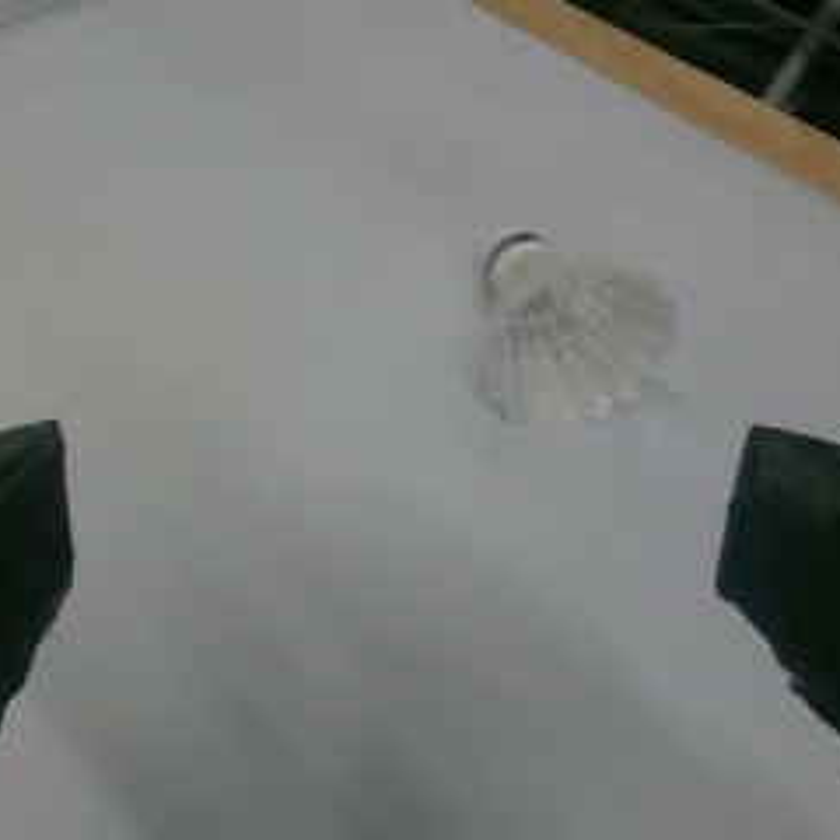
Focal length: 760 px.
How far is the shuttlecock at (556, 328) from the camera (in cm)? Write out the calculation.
Actual span: about 6.8 cm
Opposite edges: (486, 326), (675, 334)
Span in pixels = sqrt((675 - 486)^2 + (334 - 326)^2) = 189 px
Distance = focal length * actual span / span in pixels = 760 * 6.8 / 189 = 27.3 cm
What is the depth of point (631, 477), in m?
0.26
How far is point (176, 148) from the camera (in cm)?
33.4
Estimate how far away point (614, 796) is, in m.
0.20
